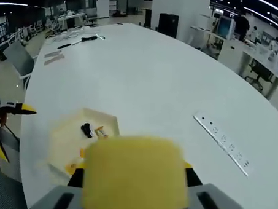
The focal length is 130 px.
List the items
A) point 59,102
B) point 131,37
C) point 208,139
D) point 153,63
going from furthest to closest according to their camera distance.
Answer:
point 131,37 → point 153,63 → point 59,102 → point 208,139

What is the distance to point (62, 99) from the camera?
43.3cm

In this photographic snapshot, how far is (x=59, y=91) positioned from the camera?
0.462 metres

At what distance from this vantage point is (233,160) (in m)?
0.291

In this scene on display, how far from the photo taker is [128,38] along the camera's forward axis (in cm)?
98.7

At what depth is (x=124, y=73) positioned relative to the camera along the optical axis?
1.878 ft

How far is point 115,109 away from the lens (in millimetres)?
417

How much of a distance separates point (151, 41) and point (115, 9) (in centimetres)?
604.4

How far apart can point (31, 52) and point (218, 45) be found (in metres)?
5.547

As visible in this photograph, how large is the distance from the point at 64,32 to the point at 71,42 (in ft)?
1.509

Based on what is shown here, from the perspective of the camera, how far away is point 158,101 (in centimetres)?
45.4

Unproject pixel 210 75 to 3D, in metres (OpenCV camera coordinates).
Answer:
(0.396, -0.158, 0.626)

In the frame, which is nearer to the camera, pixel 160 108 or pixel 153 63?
pixel 160 108

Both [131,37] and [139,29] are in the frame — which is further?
[139,29]

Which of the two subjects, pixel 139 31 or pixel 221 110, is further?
pixel 139 31

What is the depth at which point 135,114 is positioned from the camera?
407 mm

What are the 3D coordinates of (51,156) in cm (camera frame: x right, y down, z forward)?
(-21.9, 13.4, 25.3)

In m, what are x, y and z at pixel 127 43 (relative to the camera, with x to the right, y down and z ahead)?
(-0.086, -0.456, 0.888)

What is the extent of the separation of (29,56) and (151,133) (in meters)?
1.682

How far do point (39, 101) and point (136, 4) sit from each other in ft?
21.822

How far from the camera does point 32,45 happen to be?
10.955 feet

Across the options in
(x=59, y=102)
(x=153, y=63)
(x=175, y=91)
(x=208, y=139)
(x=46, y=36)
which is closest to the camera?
(x=208, y=139)

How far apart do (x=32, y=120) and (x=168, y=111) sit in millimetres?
490
